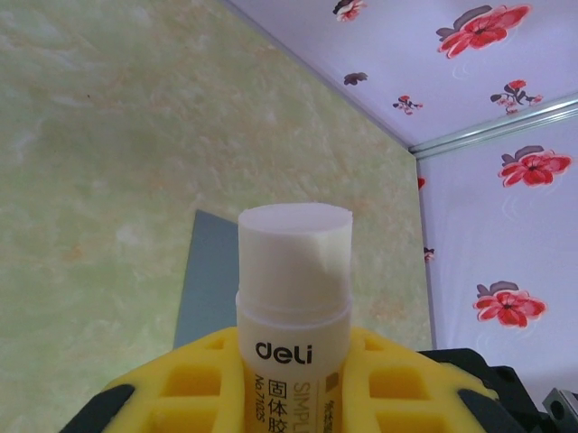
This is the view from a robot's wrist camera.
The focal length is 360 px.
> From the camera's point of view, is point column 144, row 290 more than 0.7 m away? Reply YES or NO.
NO
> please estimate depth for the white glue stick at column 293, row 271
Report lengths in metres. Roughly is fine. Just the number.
0.06
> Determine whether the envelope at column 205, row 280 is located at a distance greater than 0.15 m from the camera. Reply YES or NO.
YES
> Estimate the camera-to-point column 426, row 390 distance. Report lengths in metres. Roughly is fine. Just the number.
0.06
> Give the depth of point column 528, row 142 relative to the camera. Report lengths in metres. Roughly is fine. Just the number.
0.71
